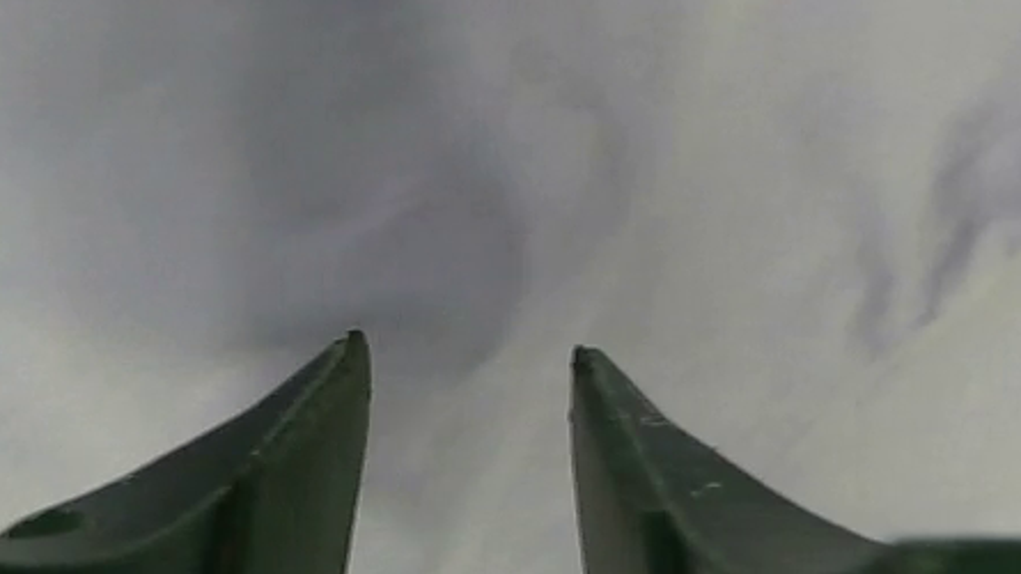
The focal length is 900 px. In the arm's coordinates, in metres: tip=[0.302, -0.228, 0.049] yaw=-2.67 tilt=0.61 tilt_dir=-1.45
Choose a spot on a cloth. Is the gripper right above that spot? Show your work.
Cloth: at (703, 40)
Where the gripper would land: (434, 291)
Offset right in the picture ~ 0.055 m
Offset up in the picture ~ 0.050 m
Picture right, in the arm's axes = (cos(yaw), sin(yaw)) = (cos(-2.67), sin(-2.67)) = (-0.891, -0.454)
Picture up, in the arm's axes = (-sin(yaw), cos(yaw)) = (0.454, -0.891)
Move = offset right * picture right + offset up * picture up = 0.055 * (-0.891, -0.454) + 0.050 * (0.454, -0.891) = (-0.026, -0.070) m
New position = tip + move = (0.302, -0.228) + (-0.026, -0.070) = (0.276, -0.298) m
Length of the move = sqrt((-0.026)**2 + (-0.070)**2) = 0.075 m
Lined up (within 0.02 m)? 0.075 >= 0.02, so no
